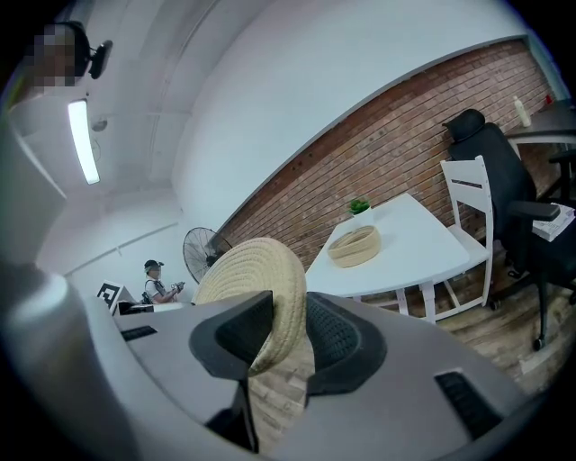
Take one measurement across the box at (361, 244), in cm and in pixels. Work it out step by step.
Actual size ≈ 20.6 cm
Endpoints: (331, 260), (380, 235)
Size in pixels = √((380 - 331)² + (260 - 235)²) = 55 px
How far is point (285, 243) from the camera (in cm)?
154.9
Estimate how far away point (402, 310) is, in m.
0.35
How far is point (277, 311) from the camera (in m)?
0.10
